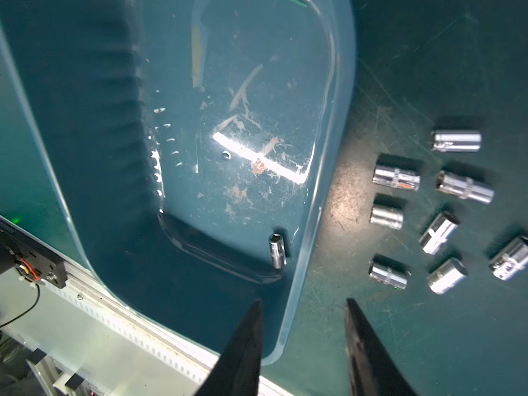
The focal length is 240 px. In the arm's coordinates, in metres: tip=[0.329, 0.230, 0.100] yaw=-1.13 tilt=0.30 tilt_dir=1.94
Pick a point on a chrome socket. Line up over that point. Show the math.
Chrome socket: at (457, 185)
Spot straight below the gripper: (335, 206)
Offset right in the picture ≈ 0.067 m
Offset up in the picture ≈ 0.030 m
Picture right, in the arm's axes = (cos(yaw), sin(yaw)) = (cos(-1.13), sin(-1.13)) = (0.427, -0.904)
Picture up, in the arm's axes = (-sin(yaw), cos(yaw)) = (0.904, 0.427)
Move = offset right × picture right + offset up × picture up = 0.067 × (0.427, -0.904) + 0.030 × (0.904, 0.427) = (0.056, -0.048) m
Target = tip + move = (0.329, 0.230) + (0.056, -0.048) = (0.385, 0.182) m
Distance to move = √(0.056² + (-0.048)²) = 0.074 m
Lined up already (within 0.02 m)? 0.074 ≥ 0.02, so no
